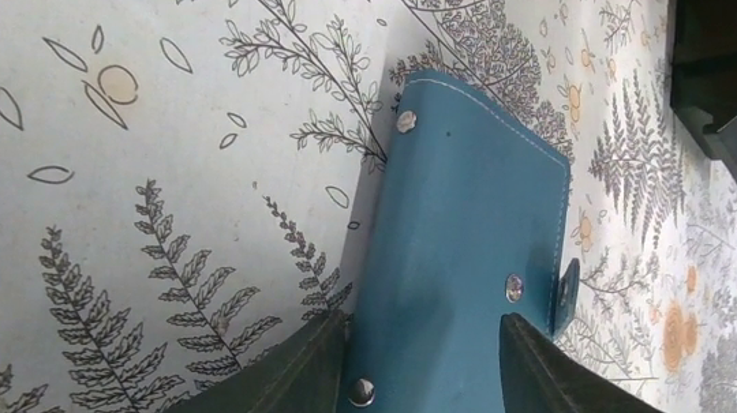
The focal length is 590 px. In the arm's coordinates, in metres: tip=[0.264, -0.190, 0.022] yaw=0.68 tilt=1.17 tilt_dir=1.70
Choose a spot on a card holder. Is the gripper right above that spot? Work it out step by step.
Card holder: pixel (461, 267)
Spot straight below the gripper: (412, 323)
Error right in the image ≈ 0.019 m
Error up in the image ≈ 0.014 m
Image right, in the arm's axes = (cos(yaw), sin(yaw)) = (cos(0.68), sin(0.68)) = (0.778, 0.629)
Image up, in the arm's axes = (-sin(yaw), cos(yaw)) = (-0.629, 0.778)
Move = error right × image right + error up × image up = 0.019 × (0.778, 0.629) + 0.014 × (-0.629, 0.778) = (0.006, 0.023) m
New position = tip + move = (0.264, -0.190) + (0.006, 0.023) = (0.270, -0.167) m
Distance to move = √(0.006² + 0.023²) = 0.024 m
Lined up (within 0.02 m)? 0.024 ≥ 0.02, so no
